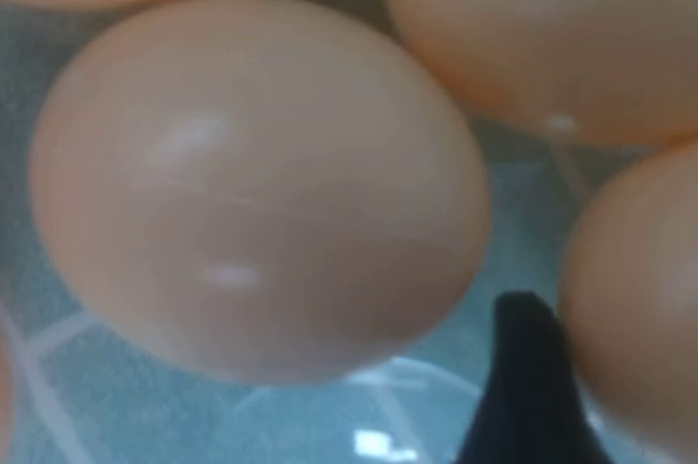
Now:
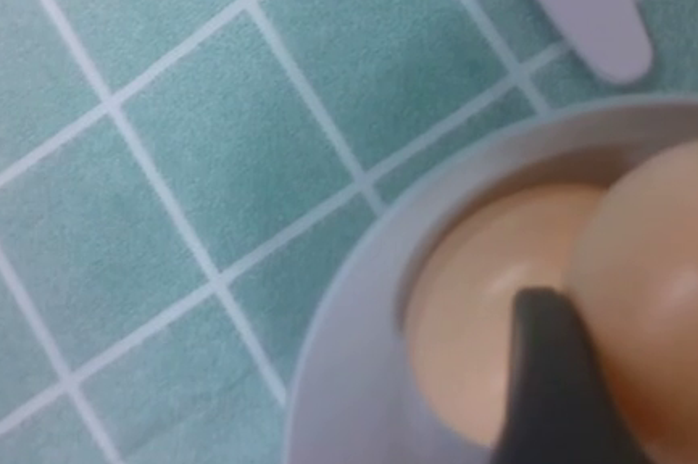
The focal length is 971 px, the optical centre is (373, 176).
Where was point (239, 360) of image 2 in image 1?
out of view
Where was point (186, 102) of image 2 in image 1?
out of view
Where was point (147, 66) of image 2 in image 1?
out of view
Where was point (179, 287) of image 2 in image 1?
out of view
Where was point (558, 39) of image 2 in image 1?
out of view
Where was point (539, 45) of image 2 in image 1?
out of view
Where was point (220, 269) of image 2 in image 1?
out of view
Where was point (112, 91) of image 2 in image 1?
out of view
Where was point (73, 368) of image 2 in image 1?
out of view
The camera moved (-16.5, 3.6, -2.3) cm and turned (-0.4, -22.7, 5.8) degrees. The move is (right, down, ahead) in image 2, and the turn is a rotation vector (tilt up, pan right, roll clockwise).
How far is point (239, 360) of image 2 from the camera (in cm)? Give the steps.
In image 1: out of view, so can't triangulate
Estimated depth: about 20.7 cm
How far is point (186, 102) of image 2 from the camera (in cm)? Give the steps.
In image 1: out of view, so can't triangulate
Estimated depth: about 21.1 cm
